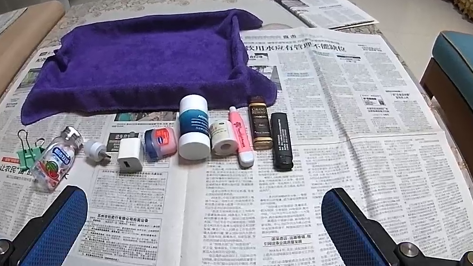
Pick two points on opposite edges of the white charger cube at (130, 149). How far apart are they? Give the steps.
True size ≈ 4.1 cm
Endpoints: (130, 137), (130, 172)
Apparent size = 172 - 137 = 35 px
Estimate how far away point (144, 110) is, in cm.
38.1
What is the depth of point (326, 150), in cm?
31.1
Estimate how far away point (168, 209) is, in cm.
27.6
